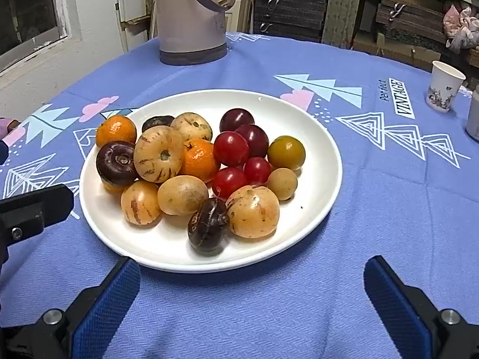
Question: In a top-to-bottom list of what's in the photo, would the red tomato at (231,150) be placed ahead of the paper cup?
Answer: No.

Question: Which is nearer to bumping into the top border of the picture: the red tomato at (231,150) or the paper cup?
Answer: The paper cup.

Question: Is the left half of the image free of the paper cup?
Answer: Yes.

Question: Scanning the image right to left, which of the red tomato at (231,150) or the paper cup would the arm reach last?
Answer: The red tomato.

